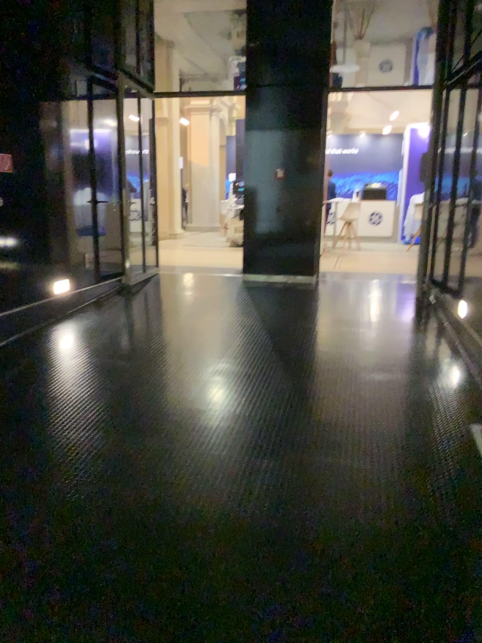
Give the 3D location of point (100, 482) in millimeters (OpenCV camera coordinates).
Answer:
(-696, 836, 2670)

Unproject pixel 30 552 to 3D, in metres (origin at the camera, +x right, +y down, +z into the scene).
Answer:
(-0.86, 0.98, 2.20)

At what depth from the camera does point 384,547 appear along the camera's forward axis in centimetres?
227

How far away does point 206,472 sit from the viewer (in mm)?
2801

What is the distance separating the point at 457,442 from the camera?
9.81ft

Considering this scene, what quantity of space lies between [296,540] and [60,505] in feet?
3.64

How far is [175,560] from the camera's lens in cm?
217

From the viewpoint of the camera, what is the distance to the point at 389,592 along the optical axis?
202 cm

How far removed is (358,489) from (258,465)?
1.76ft

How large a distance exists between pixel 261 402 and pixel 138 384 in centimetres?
94

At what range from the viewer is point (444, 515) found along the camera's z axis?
2.44 m

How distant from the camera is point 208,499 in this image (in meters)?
2.56

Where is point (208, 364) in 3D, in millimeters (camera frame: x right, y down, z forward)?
(-255, 401, 4312)

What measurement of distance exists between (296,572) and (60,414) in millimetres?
1975

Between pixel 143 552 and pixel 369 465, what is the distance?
1275 millimetres

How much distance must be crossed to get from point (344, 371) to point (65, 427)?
6.42 ft

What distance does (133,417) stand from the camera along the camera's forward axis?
3506mm

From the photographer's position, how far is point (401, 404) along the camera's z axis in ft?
11.2
